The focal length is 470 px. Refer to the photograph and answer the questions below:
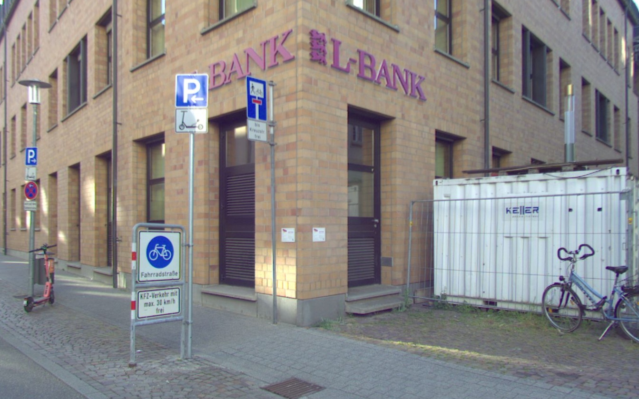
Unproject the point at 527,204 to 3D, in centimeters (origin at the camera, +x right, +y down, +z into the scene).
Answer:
(345, 9, 831)

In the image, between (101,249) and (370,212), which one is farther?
(101,249)

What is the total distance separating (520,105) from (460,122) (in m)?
4.23

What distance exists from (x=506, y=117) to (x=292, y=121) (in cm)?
829

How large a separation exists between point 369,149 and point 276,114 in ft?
8.79

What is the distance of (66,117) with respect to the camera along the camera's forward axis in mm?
16196

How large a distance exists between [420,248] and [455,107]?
3.52 metres

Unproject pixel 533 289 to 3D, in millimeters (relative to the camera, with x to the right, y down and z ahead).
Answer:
(3535, 1465, 8235)

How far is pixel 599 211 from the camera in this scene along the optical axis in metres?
7.69

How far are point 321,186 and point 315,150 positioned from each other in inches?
21.8

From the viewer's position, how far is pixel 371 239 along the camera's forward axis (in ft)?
30.0

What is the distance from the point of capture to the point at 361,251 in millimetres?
8972

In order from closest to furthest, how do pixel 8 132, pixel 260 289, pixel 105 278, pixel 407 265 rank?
pixel 260 289 → pixel 407 265 → pixel 105 278 → pixel 8 132

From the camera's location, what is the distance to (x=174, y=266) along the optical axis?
5566mm

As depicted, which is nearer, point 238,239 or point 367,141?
point 238,239

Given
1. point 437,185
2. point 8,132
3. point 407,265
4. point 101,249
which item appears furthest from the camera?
point 8,132

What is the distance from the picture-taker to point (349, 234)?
317 inches

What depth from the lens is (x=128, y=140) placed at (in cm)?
1120

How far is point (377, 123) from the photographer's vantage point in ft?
30.9

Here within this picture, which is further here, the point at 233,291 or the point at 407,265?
the point at 407,265

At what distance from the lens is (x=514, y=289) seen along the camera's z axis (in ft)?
27.6

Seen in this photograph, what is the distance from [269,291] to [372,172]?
132 inches

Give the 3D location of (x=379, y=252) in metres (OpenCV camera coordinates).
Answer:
(1.16, 1.01, 9.43)
